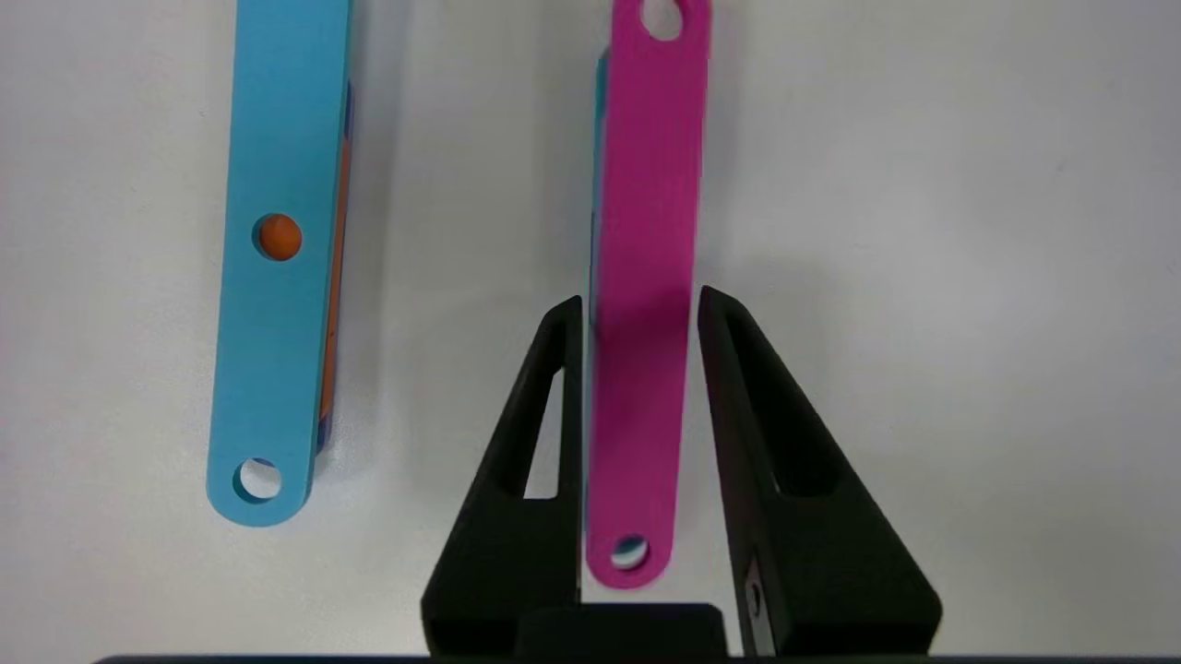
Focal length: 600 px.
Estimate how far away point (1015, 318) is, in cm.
15.1
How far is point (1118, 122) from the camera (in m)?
0.148
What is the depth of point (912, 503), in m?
0.153
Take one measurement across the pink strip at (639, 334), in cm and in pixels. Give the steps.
Physical size ≈ 13.3 cm
Edge pixels: (623, 587), (659, 40)
Size in the image = √((659 - 623)² + (587 - 40)²) = 548 px
